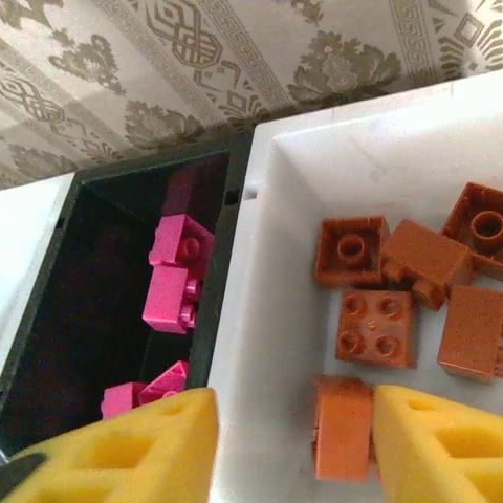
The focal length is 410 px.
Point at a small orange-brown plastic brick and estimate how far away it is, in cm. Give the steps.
Pixel: (375, 334)
Opposite edges: (338, 327), (410, 329)
Apparent size = sqrt((410 - 338)^2 + (329 - 327)^2) = 72 px
Physical size ≈ 3.2 cm
Depth = focal length * physical size / apparent size = 410 * 3.2 / 72 = 18.2 cm
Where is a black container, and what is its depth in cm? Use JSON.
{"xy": [84, 341], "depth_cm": 21.8}
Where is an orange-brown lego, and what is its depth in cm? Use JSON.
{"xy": [496, 222], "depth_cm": 17.3}
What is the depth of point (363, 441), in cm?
14.8
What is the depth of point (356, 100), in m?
0.257
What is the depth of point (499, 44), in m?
0.212
